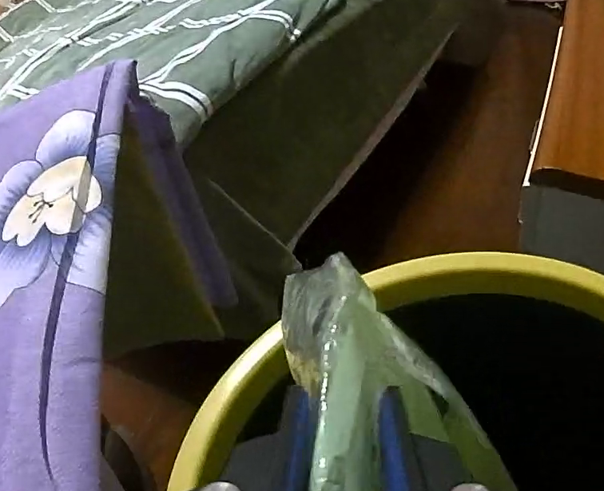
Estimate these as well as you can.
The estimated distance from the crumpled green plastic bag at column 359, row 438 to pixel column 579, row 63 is 0.688 m.
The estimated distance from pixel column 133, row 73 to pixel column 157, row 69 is 0.513 m.
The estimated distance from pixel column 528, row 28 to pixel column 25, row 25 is 2.354 m.
